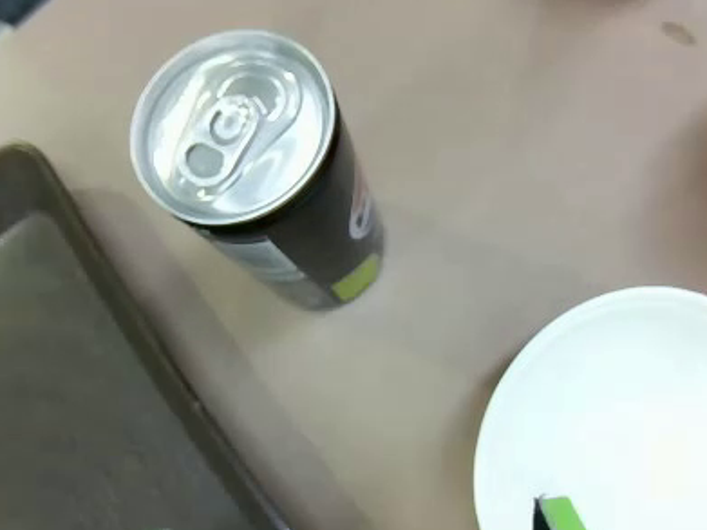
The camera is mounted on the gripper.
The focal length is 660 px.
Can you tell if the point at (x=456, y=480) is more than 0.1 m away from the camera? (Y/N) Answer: Y
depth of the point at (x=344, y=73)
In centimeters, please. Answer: 26.9 cm
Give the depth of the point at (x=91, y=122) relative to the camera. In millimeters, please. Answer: 263 mm
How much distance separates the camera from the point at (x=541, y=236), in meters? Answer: 0.254 m
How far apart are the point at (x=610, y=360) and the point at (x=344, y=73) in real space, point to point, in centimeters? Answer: 15.7 cm
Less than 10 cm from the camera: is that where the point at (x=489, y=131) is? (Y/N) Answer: N
